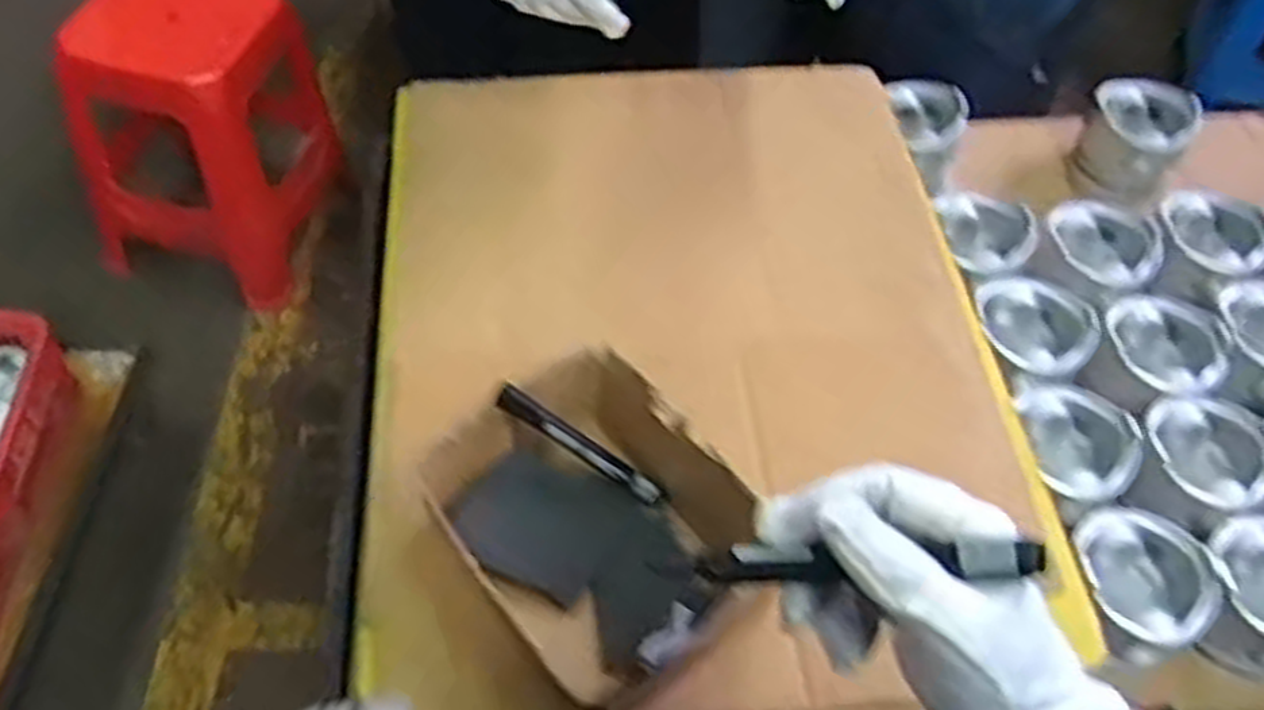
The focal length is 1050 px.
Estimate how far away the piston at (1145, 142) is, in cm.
112.4
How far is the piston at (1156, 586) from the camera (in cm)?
78.9
